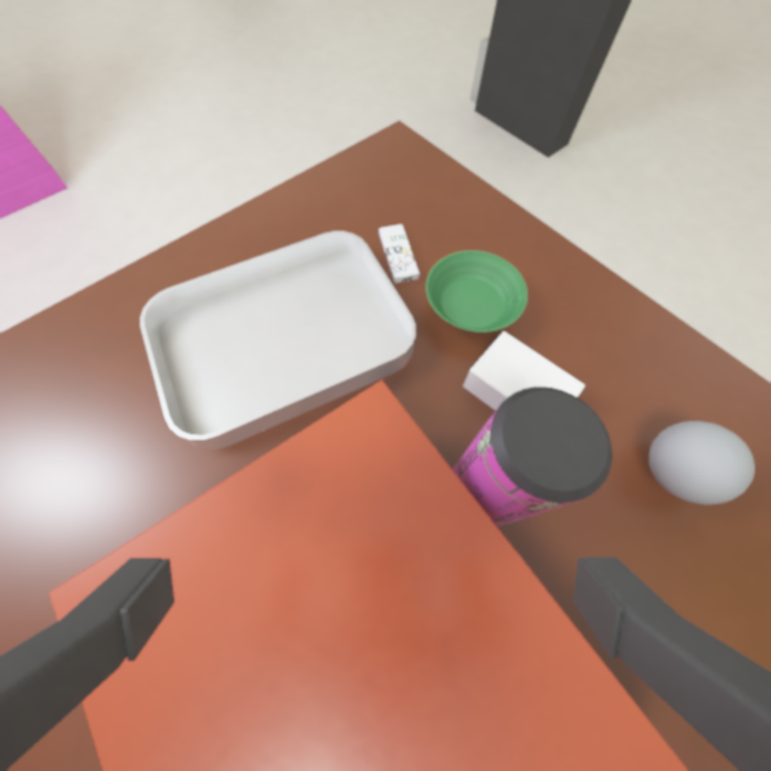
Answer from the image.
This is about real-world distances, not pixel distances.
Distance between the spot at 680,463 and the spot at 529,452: 0.163 m
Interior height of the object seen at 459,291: 0.019 m
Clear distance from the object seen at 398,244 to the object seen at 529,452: 0.178 m
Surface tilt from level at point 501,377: 0°
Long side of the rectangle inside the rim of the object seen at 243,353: 0.200 m
